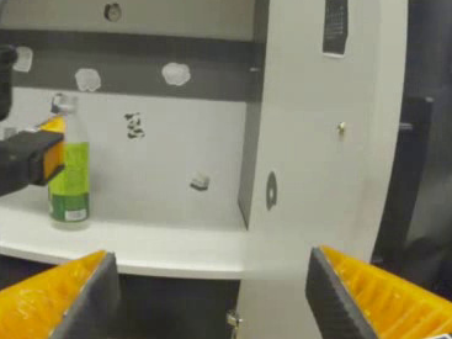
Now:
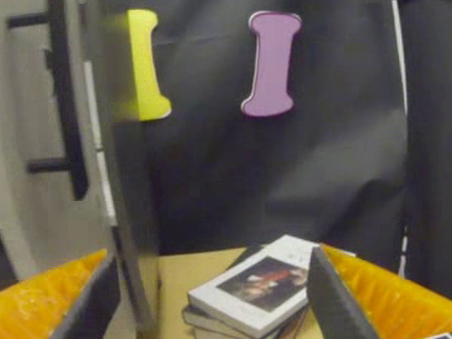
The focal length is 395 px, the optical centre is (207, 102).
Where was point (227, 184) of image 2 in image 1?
hidden
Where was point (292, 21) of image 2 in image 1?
hidden
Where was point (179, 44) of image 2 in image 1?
hidden
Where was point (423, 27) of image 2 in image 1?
out of view
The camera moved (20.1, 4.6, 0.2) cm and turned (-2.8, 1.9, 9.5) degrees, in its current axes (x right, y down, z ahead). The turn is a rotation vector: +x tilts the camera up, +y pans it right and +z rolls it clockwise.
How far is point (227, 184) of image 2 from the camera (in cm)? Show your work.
In image 1: hidden, so can't triangulate
Depth ≈ 101.5 cm
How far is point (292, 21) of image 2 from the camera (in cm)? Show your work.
In image 1: hidden, so can't triangulate
Depth ≈ 96.7 cm
